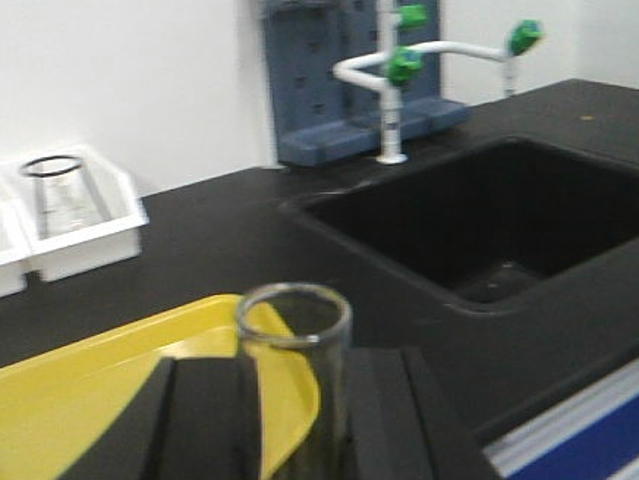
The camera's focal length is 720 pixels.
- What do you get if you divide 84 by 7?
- 12
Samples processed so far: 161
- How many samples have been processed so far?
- 161 samples
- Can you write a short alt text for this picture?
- Gripper at a clear cylinder near a black lab sink
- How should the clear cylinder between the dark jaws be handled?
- Grip it gently and keep it steady, since it could crack if squeezed or knocked.
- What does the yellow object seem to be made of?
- It looks like it's made of smooth plastic.
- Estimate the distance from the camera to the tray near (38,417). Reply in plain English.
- Looking through the camera, the tray near (38,417) is about 0.693 m away.
